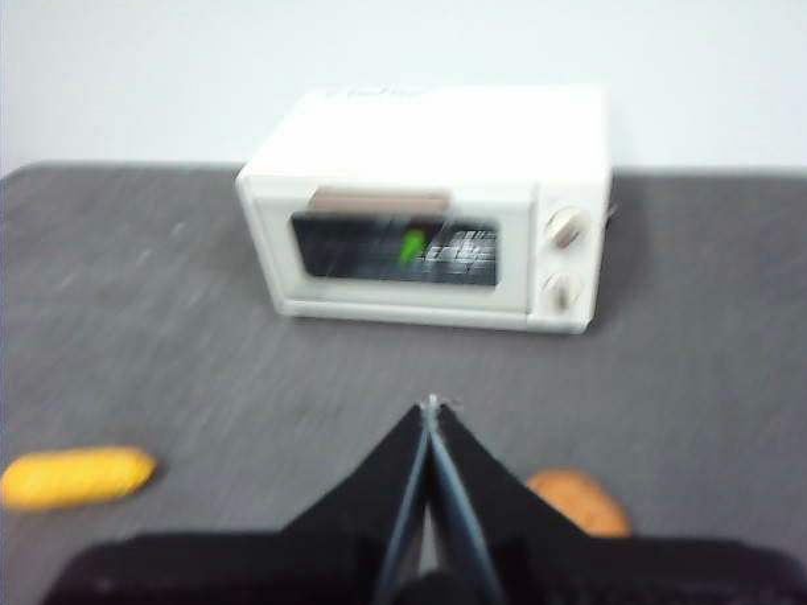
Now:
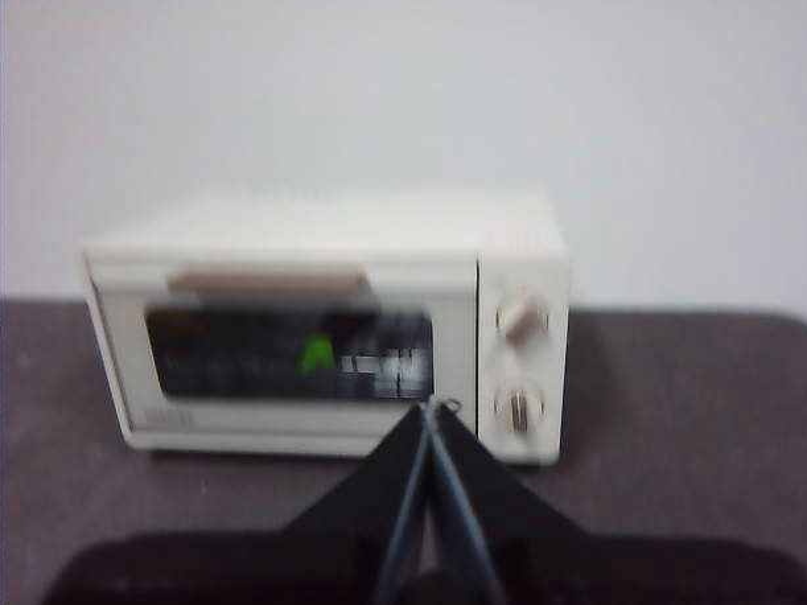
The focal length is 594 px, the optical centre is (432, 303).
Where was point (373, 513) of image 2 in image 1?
on the gripper
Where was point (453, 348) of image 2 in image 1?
[515, 247]
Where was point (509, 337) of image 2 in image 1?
[557, 242]
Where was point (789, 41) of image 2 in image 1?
out of view
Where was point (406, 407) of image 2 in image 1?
[479, 285]
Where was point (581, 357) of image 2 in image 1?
[625, 226]
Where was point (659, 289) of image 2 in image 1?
[706, 156]
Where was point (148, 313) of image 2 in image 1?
[294, 220]
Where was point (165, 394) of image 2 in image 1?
[305, 277]
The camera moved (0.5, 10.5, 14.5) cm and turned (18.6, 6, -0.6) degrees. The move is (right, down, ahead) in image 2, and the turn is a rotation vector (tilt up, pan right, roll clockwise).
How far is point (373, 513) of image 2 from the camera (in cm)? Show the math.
Match in image 1: it moves with the camera, so can't triangulate
Depth by eye ≈ 8.4 cm
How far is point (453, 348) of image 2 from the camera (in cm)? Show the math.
Match in image 1: (515, 247)
Lens distortion: small
Corrected for the turn = (515, 247) rotated by (-18.6, -6, 0.6) degrees = (452, 443)
Disparity in y = 443 - 348 = 95 px
Pixels from centre = 443 - 303 = 140 px
Depth = (focal length · move down - pixels from centre · move ahead) / disparity = (594 · 10.5 - 140 · 14.5) / 95 = (6237 - 2030) / 95 = 4207 / 95 = 44.3 cm
